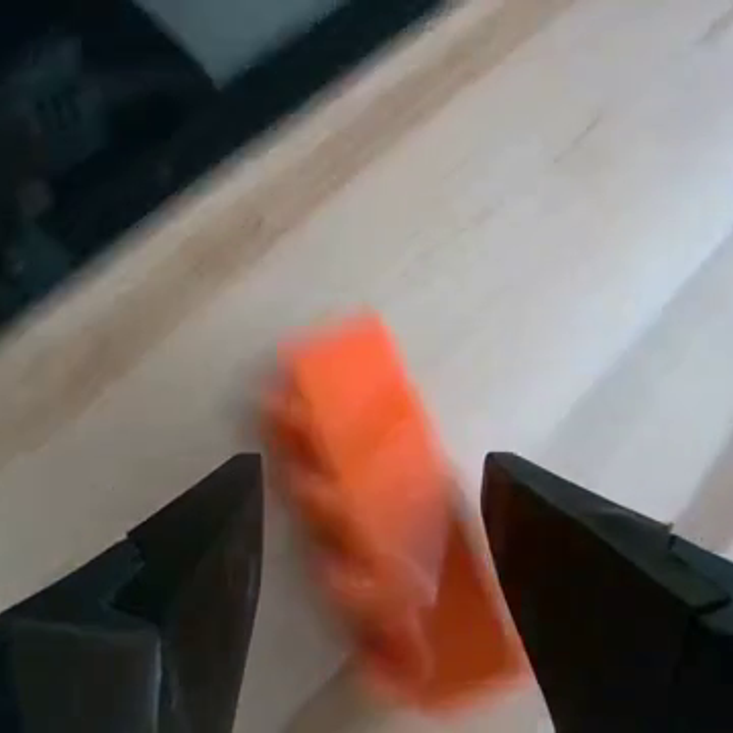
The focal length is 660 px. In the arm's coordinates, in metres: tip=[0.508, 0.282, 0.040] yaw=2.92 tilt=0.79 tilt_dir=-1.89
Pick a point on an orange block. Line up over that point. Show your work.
Orange block: at (375, 508)
Going straight down, the gripper lands at: (383, 482)
Error right in the image ~ -0.003 m
Error up in the image ~ -0.006 m
Image right, in the arm's axes = (cos(yaw), sin(yaw)) = (cos(2.92), sin(2.92)) = (-0.976, 0.220)
Image up, in the arm's axes = (-sin(yaw), cos(yaw)) = (-0.220, -0.976)
Move = error right * image right + error up * image up = -0.003 * (-0.976, 0.220) + (-0.006) * (-0.220, -0.976) = (0.004, 0.005) m
Goal = tip + move = (0.508, 0.282) + (0.004, 0.005) = (0.512, 0.287) m
Length of the move = sqrt(0.004**2 + 0.005**2) = 0.006 m
Lined up before moving (within 0.02 m)? 0.006 < 0.02, so yes
